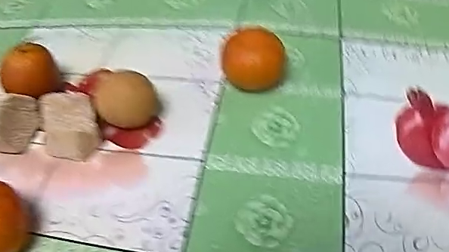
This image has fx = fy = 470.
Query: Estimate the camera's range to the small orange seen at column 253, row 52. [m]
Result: Maybe 0.209 m.
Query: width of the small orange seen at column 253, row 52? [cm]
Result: It measures about 3.0 cm.
